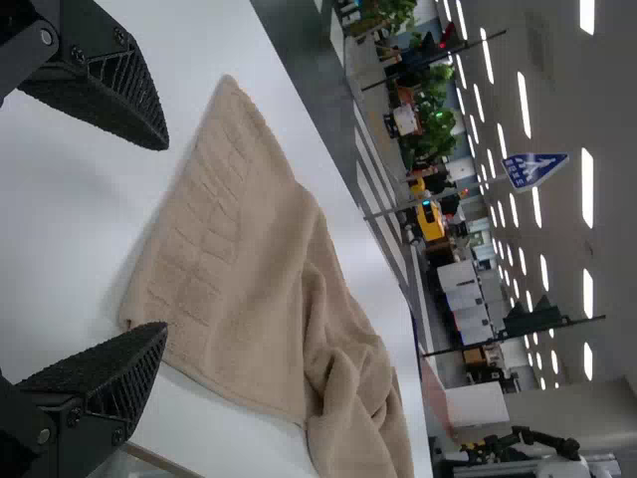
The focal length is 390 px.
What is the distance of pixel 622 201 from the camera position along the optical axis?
159.10 inches

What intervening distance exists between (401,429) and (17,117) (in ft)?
1.780

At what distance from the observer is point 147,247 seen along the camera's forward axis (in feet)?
0.835

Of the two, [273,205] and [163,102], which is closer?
[163,102]

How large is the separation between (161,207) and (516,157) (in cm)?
382.7

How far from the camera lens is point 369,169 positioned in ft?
19.888

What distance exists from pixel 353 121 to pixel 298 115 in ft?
18.390

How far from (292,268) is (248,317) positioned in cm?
9.1

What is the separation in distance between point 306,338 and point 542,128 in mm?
6595

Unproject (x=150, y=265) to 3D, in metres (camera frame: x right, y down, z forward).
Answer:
(-0.108, 0.020, 0.252)

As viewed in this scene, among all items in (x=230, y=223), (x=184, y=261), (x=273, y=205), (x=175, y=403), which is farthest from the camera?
(x=273, y=205)

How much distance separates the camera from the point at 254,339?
1.095 ft

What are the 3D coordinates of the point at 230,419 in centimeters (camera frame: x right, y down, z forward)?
(-6.4, 13.5, 28.5)

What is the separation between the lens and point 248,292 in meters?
0.346

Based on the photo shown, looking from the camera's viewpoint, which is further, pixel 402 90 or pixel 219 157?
pixel 402 90

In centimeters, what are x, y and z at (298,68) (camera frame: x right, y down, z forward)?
(-19.9, -169.1, 394.4)

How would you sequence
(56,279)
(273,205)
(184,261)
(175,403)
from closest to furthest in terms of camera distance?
(56,279)
(175,403)
(184,261)
(273,205)

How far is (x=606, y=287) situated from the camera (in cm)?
517.8

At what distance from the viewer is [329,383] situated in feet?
1.310

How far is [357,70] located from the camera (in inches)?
291.20

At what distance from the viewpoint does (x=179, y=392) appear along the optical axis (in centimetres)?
24.8

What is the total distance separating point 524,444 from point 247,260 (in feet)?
12.340

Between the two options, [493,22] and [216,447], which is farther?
[493,22]
